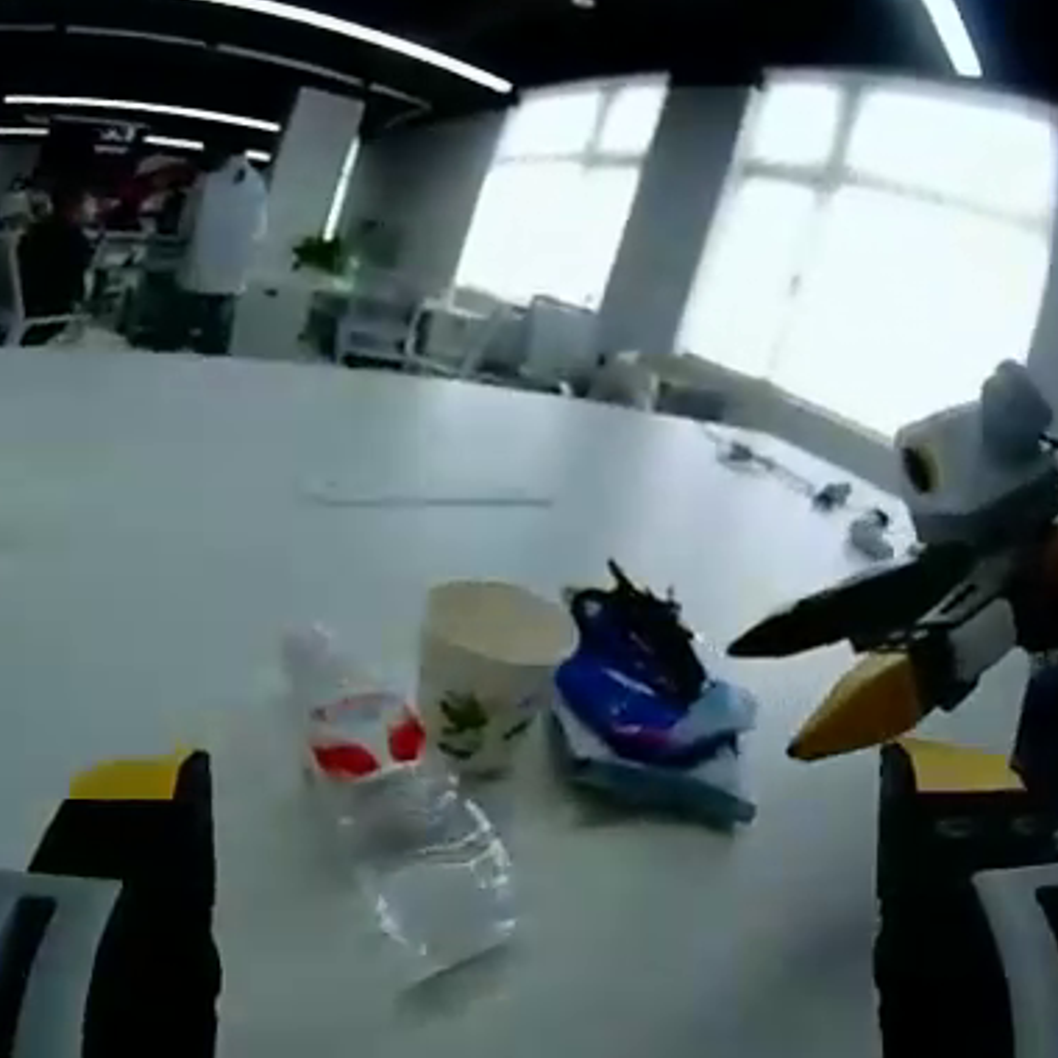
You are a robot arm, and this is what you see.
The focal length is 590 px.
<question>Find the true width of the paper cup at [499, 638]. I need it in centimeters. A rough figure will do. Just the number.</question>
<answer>6</answer>
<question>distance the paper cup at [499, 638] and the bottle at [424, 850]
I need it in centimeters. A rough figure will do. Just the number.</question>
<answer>12</answer>
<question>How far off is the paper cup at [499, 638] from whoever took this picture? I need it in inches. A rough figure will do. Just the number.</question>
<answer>11</answer>
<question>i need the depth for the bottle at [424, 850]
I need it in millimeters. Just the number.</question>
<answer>177</answer>
